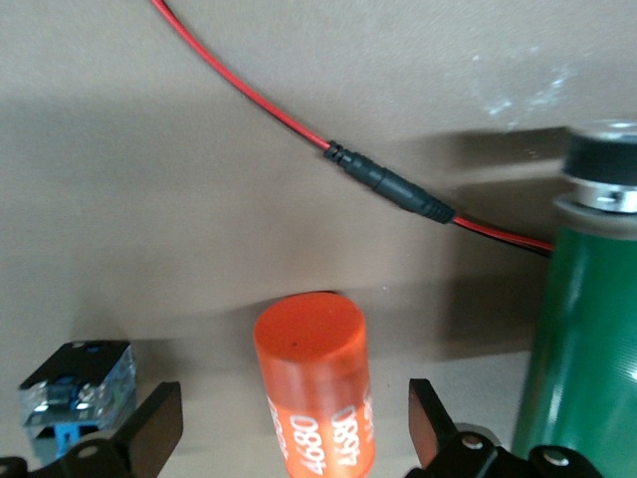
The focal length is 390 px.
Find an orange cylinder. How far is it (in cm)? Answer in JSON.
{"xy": [313, 383], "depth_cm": 14.5}
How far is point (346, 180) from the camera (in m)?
0.16
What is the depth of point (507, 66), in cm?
14.5
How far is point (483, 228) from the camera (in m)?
0.17
